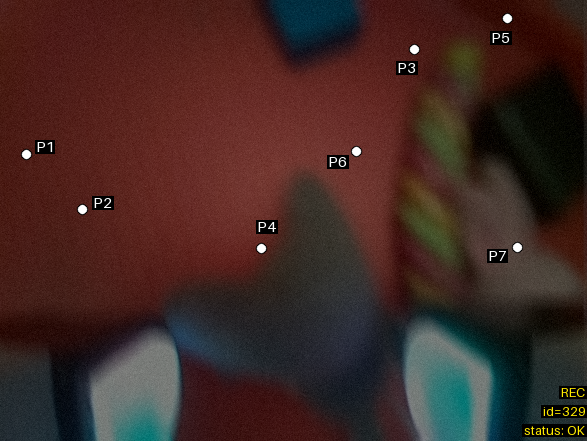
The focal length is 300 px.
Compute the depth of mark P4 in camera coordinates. About 118 millimetres.
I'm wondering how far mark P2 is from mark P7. About 160 millimetres.
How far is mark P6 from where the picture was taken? About 121 millimetres.
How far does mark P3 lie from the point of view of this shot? About 122 millimetres.
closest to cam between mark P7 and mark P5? Mark P7.
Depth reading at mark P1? About 120 millimetres.
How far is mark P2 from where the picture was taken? About 119 millimetres.
